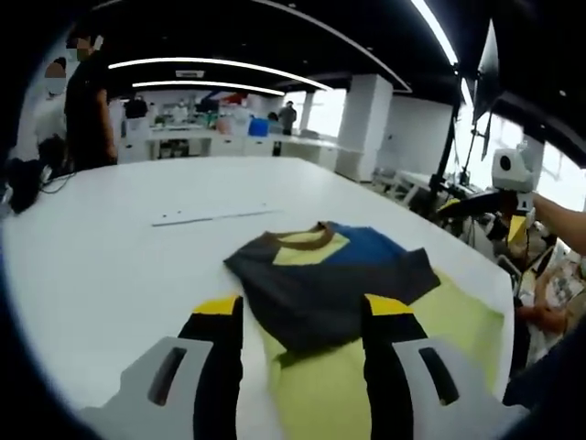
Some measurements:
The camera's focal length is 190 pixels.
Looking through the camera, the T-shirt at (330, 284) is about 25 cm away.
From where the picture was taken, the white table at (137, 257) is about 21 cm away.
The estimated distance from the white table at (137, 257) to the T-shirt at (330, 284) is 29 cm.
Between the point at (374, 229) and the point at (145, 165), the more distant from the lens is the point at (145, 165).
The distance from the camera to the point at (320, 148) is 287 cm.
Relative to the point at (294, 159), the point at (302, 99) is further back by 425 cm.
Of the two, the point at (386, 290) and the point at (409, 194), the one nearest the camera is the point at (386, 290).
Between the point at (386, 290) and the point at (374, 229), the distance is 19 cm.
